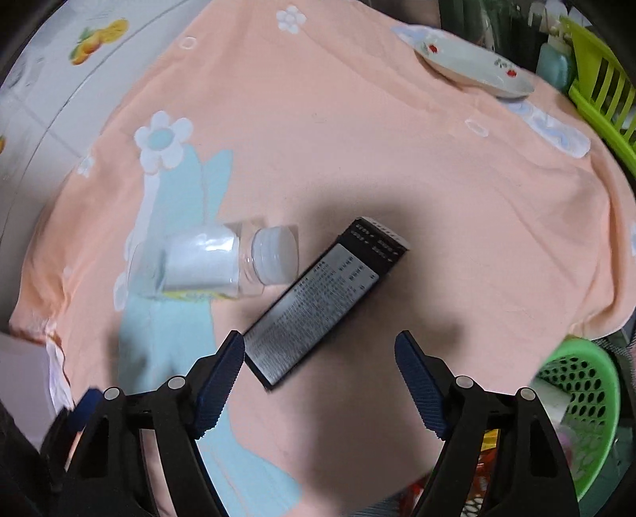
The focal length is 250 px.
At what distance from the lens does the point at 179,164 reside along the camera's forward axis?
28.8cm

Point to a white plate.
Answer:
(473, 68)

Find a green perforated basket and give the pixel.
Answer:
[576, 382]

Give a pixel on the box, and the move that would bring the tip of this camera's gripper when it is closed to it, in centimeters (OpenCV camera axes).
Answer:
[318, 302], offset (0.0, -1.6, 2.1)

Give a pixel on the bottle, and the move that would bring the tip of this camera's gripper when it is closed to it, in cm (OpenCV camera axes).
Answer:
(214, 263), offset (-9.5, -4.3, 8.1)

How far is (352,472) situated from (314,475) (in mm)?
27

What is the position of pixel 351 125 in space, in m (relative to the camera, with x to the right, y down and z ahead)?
(0.035, -0.147, 0.216)

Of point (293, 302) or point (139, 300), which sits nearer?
point (293, 302)

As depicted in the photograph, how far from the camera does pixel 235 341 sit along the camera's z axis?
10.0 cm

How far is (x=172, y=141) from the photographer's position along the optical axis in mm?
275

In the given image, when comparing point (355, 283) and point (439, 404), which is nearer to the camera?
point (439, 404)

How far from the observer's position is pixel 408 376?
9.3 cm

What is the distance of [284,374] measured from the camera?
0.467ft

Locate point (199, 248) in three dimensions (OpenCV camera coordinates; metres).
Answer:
(-0.117, -0.022, 0.223)

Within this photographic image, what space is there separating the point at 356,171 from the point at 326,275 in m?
0.102

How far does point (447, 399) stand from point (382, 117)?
24.7 cm

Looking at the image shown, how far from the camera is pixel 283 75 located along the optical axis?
23.3cm

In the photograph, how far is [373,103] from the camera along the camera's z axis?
0.710 ft

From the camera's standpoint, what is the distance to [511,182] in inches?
5.91

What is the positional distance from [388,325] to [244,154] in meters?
0.237
